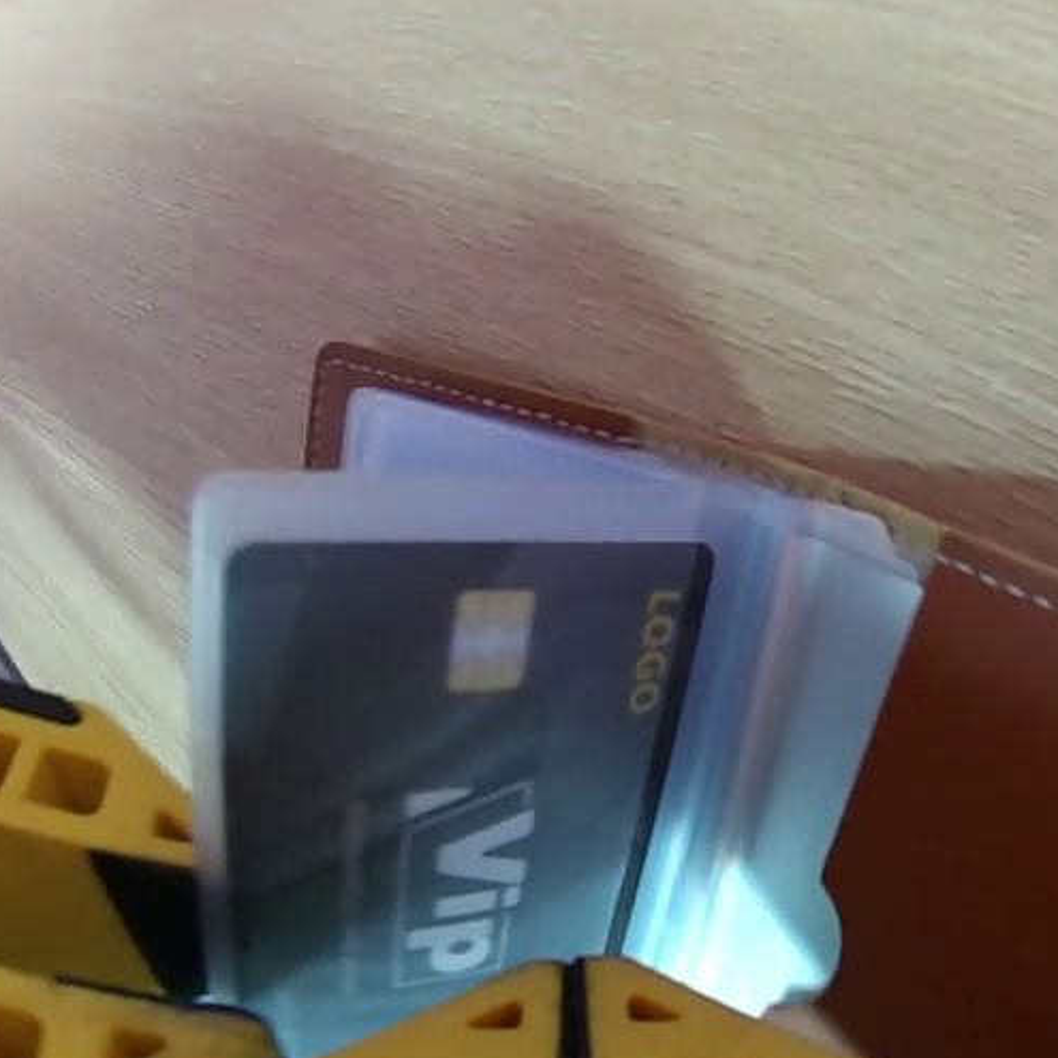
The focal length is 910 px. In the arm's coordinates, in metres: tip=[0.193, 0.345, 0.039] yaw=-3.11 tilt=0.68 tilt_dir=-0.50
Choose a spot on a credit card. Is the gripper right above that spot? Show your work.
Credit card: pixel (454, 717)
Where the gripper would land: (701, 898)
Gap right in the image ≈ -0.015 m
Gap up in the image ≈ 0.031 m
Image right, in the arm's axes = (cos(yaw), sin(yaw)) = (cos(-3.11), sin(-3.11)) = (-1.000, -0.032)
Image up, in the arm's axes = (-sin(yaw), cos(yaw)) = (0.032, -1.000)
Move = gap right * image right + gap up * image up = -0.015 * (-1.000, -0.032) + 0.031 * (0.032, -1.000) = (0.016, -0.031) m
Goal = tip + move = (0.193, 0.345) + (0.016, -0.031) = (0.209, 0.314) m
Distance to move = sqrt(0.016^2 + (-0.031)^2) = 0.035 m
Lined up (within 0.02 m)? 0.035 >= 0.02, so no
